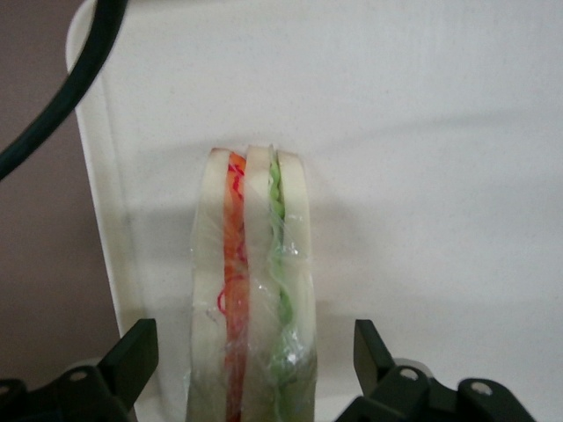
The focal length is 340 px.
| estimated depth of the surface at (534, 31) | 6 inches |
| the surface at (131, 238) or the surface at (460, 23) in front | The surface at (460, 23) |
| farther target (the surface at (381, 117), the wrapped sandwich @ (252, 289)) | The surface at (381, 117) |
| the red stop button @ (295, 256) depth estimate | Not in the image |
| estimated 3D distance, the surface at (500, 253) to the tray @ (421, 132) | 3 inches |
